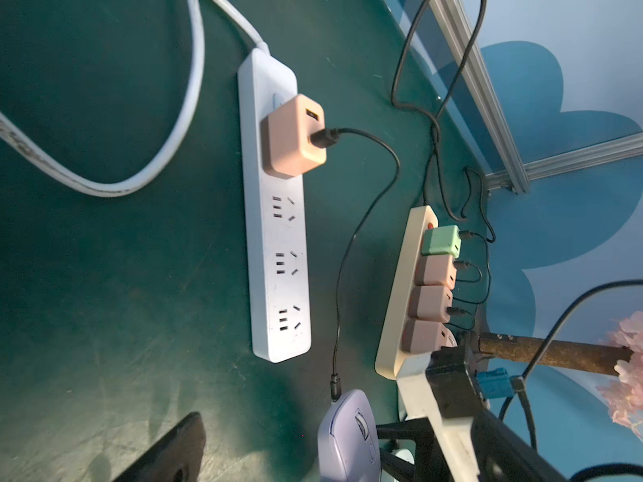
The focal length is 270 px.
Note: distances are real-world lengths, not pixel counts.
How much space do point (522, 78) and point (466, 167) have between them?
17.4cm

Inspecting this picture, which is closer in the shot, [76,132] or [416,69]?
[76,132]

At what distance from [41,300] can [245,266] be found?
112 millimetres

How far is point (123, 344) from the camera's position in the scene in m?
0.163

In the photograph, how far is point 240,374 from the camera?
0.684ft

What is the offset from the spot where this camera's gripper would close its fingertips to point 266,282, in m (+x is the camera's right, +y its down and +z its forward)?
(-0.047, -0.028, 0.112)

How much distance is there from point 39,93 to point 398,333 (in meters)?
0.345

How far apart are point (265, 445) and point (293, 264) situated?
0.142 m

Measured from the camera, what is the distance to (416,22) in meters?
0.352

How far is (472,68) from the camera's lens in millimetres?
463

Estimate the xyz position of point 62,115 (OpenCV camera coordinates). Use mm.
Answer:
(-138, -62, 159)

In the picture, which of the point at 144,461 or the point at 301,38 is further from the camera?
the point at 301,38

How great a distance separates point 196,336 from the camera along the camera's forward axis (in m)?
0.190

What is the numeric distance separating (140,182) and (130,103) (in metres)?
0.048

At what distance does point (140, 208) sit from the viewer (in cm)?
17.7

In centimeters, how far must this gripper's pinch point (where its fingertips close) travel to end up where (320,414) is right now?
19.8

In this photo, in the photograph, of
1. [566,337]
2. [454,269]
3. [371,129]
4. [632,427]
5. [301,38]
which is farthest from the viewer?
[566,337]

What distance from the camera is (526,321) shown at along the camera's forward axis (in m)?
0.638

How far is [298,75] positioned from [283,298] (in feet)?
0.684

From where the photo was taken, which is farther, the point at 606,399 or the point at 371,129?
the point at 606,399

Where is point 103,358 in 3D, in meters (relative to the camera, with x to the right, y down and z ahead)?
(-0.123, 0.063, 0.156)

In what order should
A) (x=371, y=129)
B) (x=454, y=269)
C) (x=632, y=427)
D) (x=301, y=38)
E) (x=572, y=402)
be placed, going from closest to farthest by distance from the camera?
(x=301, y=38) < (x=454, y=269) < (x=371, y=129) < (x=632, y=427) < (x=572, y=402)

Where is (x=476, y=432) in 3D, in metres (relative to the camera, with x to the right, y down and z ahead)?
(0.050, 0.058, 0.080)

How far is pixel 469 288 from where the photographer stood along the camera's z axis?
0.579 meters

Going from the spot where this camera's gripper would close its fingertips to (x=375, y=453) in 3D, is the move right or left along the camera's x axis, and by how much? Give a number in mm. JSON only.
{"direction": "right", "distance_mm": 39}

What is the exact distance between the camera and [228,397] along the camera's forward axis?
0.200 meters

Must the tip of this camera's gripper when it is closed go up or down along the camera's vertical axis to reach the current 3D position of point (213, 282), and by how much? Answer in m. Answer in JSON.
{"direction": "up", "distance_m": 0.028}
